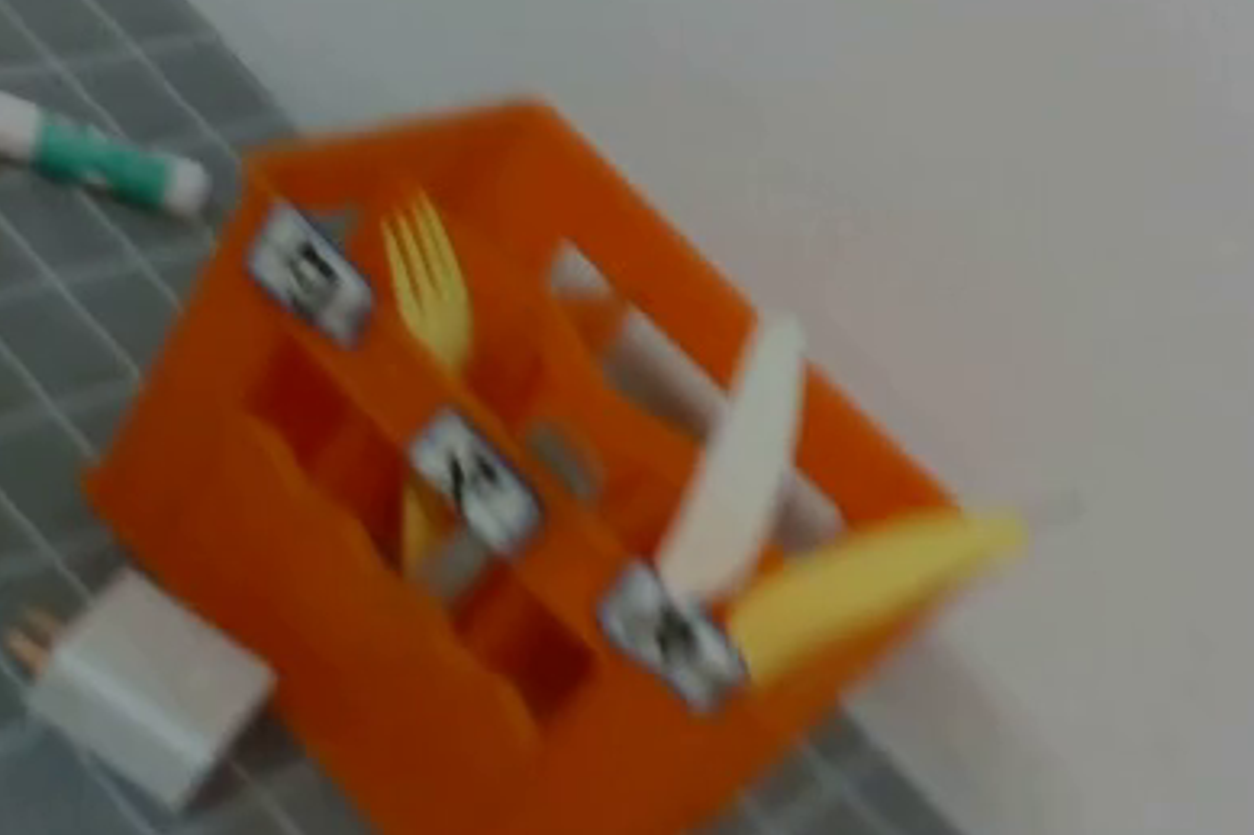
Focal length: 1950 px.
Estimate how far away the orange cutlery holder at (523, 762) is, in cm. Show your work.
True size ~ 19.5 cm
Edge pixels: (243, 203), (749, 779)
Size in pixels = sqrt((749 - 243)**2 + (779 - 203)**2) = 767 px
Distance = focal length * true size / size in pixels = 1950 * 19.5 / 767 = 49.6 cm
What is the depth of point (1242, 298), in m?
0.546
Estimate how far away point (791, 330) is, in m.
0.489
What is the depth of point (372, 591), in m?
0.495
